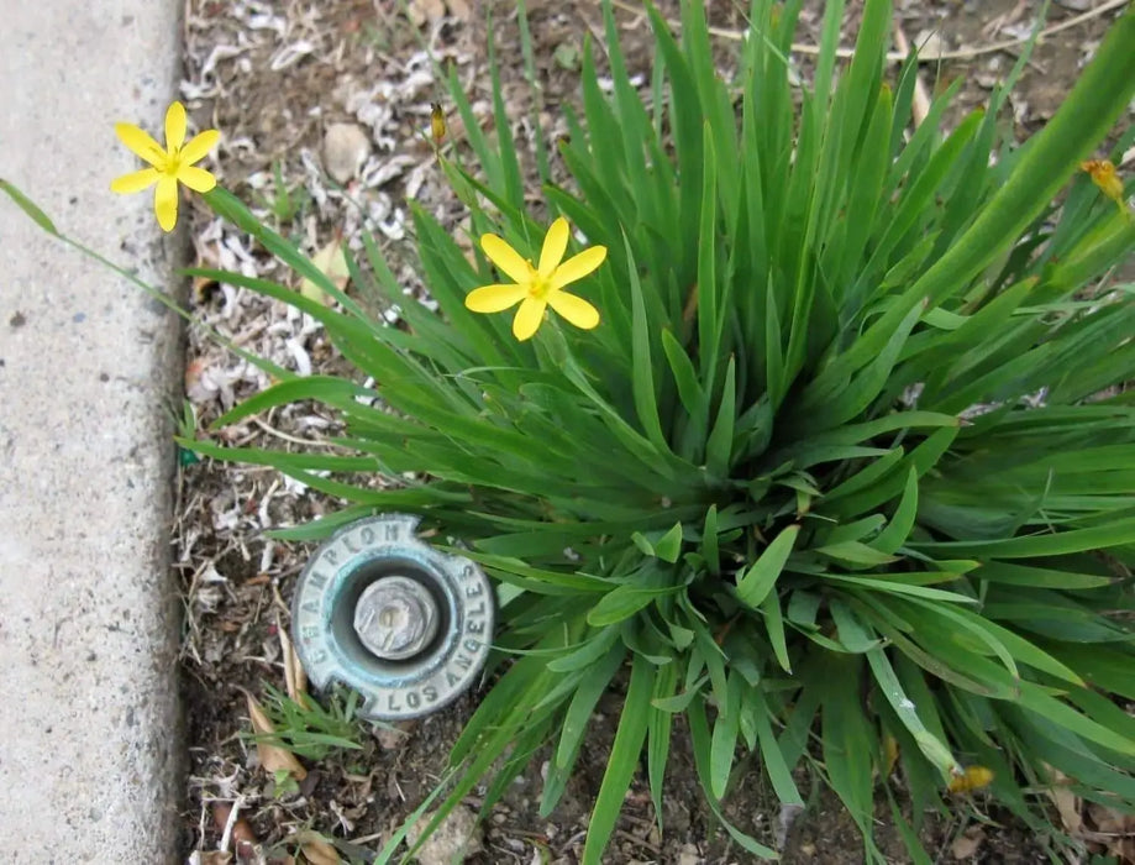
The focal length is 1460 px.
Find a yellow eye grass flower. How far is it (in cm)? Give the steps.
Pixel: (537, 282)
Edge pixels: (466, 297), (605, 257)
Span in the image = √((605 - 466)² + (297 - 257)²) = 145 px
Real span ≈ 3.0 cm
Distance = focal length × real span / span in the image = 1460 × 3.0 / 145 = 30.2 cm
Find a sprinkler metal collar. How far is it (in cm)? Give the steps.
Pixel: (393, 618)
Edge pixels: (309, 561), (474, 677)
Span in the image = √((474 - 309)² + (677 - 561)²) = 202 px
Real span ≈ 5.4 cm
Distance = focal length × real span / span in the image = 1460 × 5.4 / 202 = 39.0 cm
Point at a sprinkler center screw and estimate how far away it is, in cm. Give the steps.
Pixel: (395, 618)
Edge pixels: (378, 656), (413, 580)
Span in the image = √((413 - 378)² + (656 - 580)²) = 84 px
Real span ≈ 2.2 cm
Distance = focal length × real span / span in the image = 1460 × 2.2 / 84 = 38.2 cm
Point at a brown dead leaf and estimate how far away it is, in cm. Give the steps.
Pixel: (271, 750)
Edge pixels: (246, 695), (297, 780)
Span in the image = √((297 - 246)² + (780 - 695)²) = 99 px
Real span ≈ 2.9 cm
Distance = focal length × real span / span in the image = 1460 × 2.9 / 99 = 42.8 cm
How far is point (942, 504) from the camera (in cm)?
36.9
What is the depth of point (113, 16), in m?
0.52
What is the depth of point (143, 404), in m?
0.46
